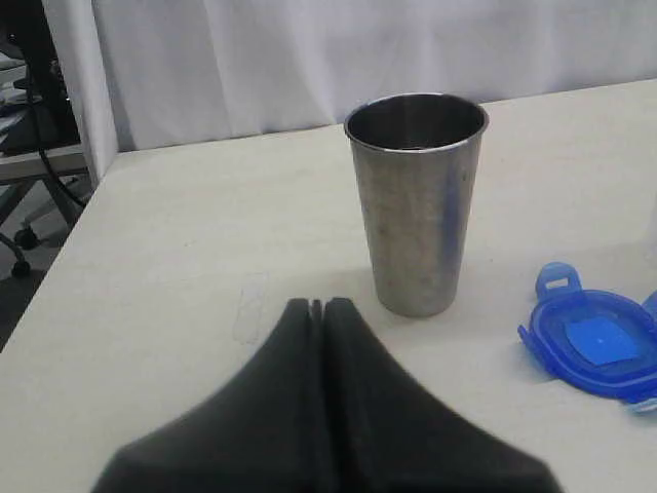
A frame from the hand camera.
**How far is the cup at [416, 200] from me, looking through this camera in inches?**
12.0

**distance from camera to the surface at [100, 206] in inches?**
23.2

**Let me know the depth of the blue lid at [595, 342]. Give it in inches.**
13.1

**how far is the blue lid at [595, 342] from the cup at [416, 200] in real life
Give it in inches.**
6.1

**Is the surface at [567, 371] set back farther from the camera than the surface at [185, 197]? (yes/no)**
No.

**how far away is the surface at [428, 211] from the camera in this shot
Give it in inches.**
12.2

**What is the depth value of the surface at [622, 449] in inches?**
10.8

